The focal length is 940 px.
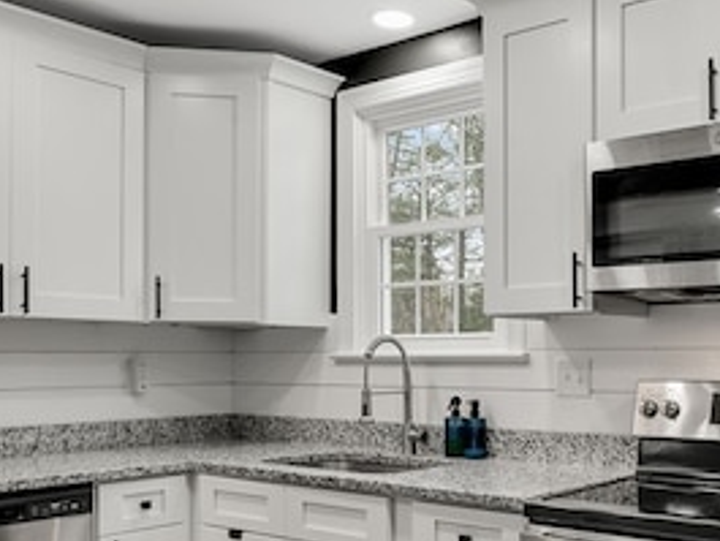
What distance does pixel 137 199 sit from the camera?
3.61 meters

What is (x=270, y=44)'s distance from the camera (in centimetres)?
381

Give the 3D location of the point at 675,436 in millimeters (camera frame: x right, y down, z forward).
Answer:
(890, 467, 2526)

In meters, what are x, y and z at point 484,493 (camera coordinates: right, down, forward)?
(0.32, 0.57, 2.35)

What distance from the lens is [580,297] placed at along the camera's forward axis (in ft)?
8.43

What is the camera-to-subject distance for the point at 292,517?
9.46 feet

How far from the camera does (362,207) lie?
3.83 m

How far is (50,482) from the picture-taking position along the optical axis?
292cm

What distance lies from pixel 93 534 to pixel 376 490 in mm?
976

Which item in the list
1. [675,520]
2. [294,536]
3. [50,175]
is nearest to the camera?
[675,520]

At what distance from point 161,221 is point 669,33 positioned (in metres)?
2.01

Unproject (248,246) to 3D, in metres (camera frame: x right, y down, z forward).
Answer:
(-0.40, -0.08, 3.62)

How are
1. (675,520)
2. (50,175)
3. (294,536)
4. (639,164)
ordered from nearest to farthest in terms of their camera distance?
(675,520), (639,164), (294,536), (50,175)

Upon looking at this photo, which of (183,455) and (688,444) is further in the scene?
(183,455)

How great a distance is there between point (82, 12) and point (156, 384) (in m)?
1.41

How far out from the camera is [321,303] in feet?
12.5

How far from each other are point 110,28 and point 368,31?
950mm

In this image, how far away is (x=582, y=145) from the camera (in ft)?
8.49

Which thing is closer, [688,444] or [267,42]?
[688,444]

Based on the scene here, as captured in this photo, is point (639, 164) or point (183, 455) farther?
point (183, 455)

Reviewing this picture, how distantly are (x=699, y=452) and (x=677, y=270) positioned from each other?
21.9 inches

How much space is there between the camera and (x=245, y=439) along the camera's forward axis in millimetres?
4084

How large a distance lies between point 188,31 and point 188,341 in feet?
4.04
